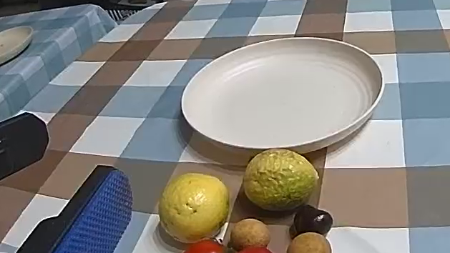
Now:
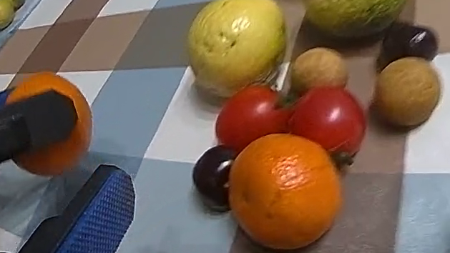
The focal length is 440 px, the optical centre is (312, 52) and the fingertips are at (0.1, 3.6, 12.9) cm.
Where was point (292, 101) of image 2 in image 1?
out of view
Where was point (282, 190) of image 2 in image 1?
out of view
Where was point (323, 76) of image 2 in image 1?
[254, 239]
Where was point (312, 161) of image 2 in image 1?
out of view
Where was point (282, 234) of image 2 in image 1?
out of view
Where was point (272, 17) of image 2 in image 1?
[221, 195]
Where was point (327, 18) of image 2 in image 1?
[258, 199]
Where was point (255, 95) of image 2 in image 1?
[207, 247]
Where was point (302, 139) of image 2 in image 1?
out of view
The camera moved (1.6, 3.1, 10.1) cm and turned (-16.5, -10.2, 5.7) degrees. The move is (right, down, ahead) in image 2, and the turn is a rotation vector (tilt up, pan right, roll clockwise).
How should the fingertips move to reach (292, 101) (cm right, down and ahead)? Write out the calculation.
Same point in image 1: out of view, so can't triangulate
Depth by eye ≈ 19.2 cm
Right of the camera = (x - centre x) * depth / focal length = (292 - 312) * 19.2 / 440 = -0.9 cm
Down from the camera = (y - centre y) * depth / focal length = (101 - 52) * 19.2 / 440 = 2.1 cm
From the fingertips = (right, down, depth) - fingertips = (-0.9, 2.1, 19.2) - (0.1, 3.6, 12.9) = (-1.0, -1.5, 6.3) cm
Is that point where the fingertips would close? no
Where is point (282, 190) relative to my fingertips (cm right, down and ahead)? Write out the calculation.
Same point in image 1: out of view, so can't triangulate
Depth by eye ≈ 13.5 cm
Right of the camera ≈ -1.0 cm
Down from the camera ≈ 4.4 cm
From the fingertips = (right, down, depth) - fingertips = (-1.0, 4.4, 13.5) - (0.1, 3.6, 12.9) = (-1.1, 0.8, 0.6) cm
Is that point where the fingertips would close? yes
